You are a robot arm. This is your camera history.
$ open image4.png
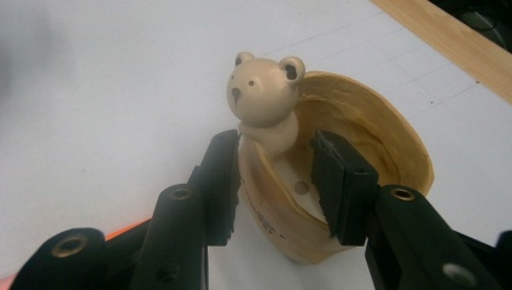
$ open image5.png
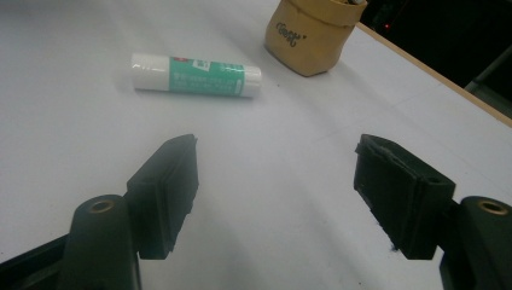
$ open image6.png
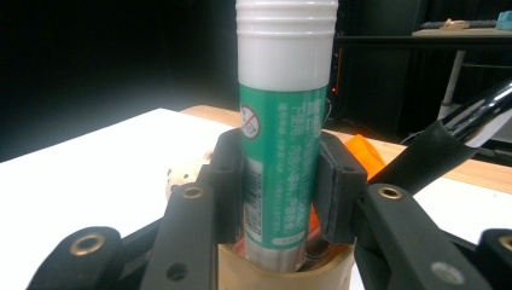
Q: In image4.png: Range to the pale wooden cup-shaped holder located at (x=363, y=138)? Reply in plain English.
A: Close to 135 millimeters.
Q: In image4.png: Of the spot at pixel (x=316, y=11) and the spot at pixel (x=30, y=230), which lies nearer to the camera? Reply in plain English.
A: Pretty sure it's the spot at pixel (x=30, y=230).
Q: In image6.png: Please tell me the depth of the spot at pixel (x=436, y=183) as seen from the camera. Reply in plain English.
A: Around 253 millimeters.
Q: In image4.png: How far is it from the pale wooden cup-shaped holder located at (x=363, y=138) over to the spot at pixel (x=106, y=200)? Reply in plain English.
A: Around 162 millimeters.
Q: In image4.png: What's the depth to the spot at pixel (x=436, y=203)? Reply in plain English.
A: I'd say 173 millimeters.
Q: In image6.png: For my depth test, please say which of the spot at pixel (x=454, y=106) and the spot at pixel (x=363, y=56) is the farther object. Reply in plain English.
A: I think the spot at pixel (x=363, y=56).
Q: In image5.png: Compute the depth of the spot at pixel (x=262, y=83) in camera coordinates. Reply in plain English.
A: Close to 249 millimeters.
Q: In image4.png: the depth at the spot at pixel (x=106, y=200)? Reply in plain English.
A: It's about 171 millimeters away.
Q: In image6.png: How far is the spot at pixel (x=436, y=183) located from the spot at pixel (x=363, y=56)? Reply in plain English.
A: approx 1503 millimeters
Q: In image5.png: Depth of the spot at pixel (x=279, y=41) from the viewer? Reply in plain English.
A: Close to 271 millimeters.
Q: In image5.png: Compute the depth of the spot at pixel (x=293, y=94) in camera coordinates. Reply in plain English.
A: Maybe 249 millimeters.
